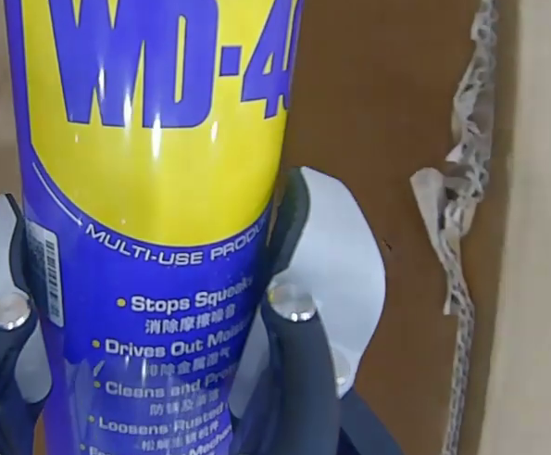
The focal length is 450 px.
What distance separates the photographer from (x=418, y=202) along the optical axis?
0.168m

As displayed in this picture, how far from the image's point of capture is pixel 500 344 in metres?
0.152

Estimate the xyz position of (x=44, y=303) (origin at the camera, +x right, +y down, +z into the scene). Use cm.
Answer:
(-5.3, 1.9, 9.3)

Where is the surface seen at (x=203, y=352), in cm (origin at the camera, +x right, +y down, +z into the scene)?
(-1.7, 2.8, 10.0)

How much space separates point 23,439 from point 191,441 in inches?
1.69

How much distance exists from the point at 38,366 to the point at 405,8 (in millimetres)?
161

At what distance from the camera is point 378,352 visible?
7.73 inches

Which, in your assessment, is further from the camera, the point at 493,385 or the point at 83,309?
the point at 493,385

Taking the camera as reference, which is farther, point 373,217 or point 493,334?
point 373,217

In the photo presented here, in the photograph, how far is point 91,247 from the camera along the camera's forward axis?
0.084 meters

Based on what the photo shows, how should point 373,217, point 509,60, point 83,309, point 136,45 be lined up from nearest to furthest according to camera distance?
1. point 136,45
2. point 83,309
3. point 509,60
4. point 373,217

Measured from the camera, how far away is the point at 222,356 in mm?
104

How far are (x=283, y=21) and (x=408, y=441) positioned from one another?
158 mm

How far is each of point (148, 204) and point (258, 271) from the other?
0.036 meters

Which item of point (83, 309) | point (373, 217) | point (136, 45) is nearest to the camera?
point (136, 45)

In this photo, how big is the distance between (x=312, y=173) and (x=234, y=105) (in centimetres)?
3.7

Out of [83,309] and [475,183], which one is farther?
[475,183]

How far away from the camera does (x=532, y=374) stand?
154mm

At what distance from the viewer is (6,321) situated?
75 mm

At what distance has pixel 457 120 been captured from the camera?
0.148 m

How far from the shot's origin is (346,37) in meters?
0.202

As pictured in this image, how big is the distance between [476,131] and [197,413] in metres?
0.111

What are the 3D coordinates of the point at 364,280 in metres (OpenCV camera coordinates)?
(0.016, 0.011, 0.097)
